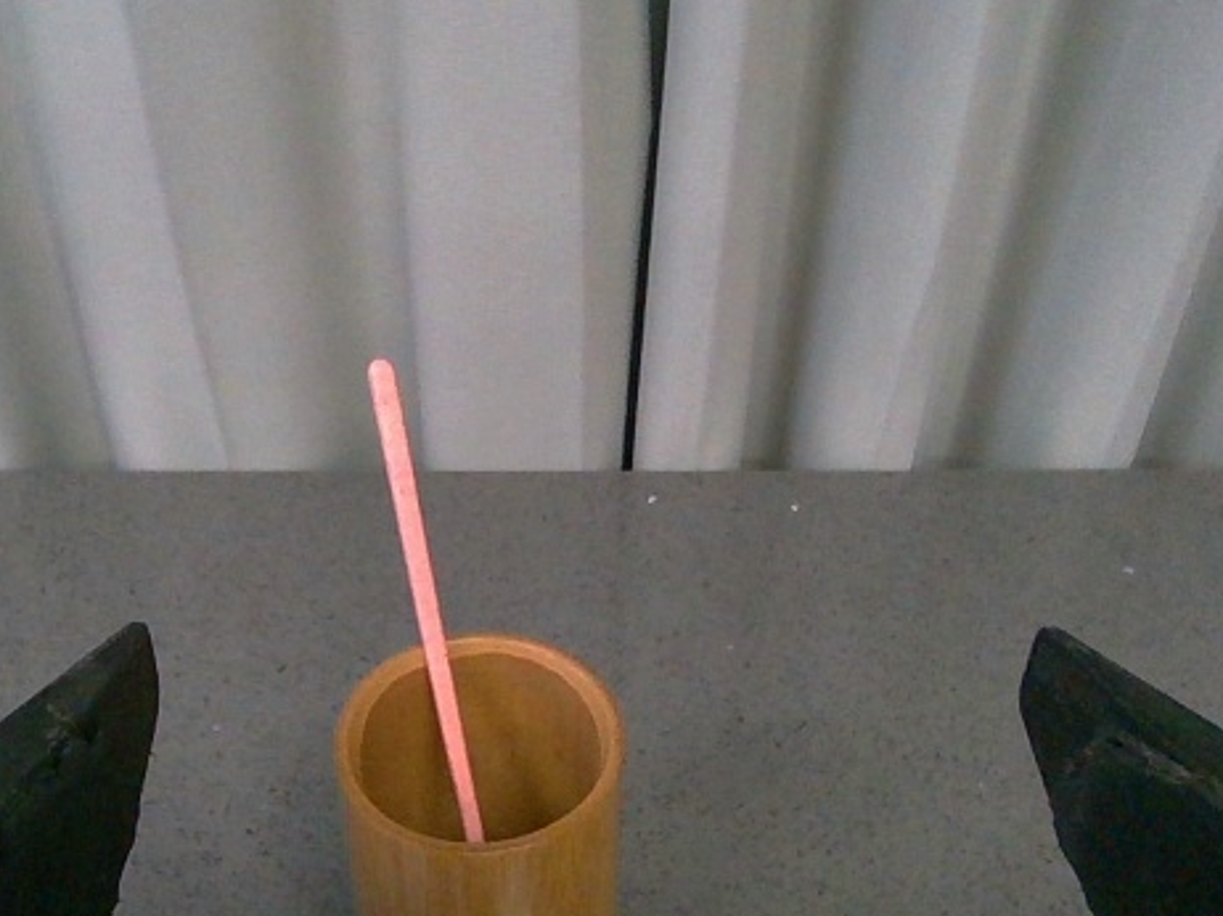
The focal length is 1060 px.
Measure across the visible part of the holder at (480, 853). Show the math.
True size ~ 7.1 cm
Edge pixels: (350, 837), (615, 837)
Apparent size = 615 - 350 = 265 px
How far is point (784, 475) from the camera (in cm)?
63.5
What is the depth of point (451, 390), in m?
0.62
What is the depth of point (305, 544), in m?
0.58
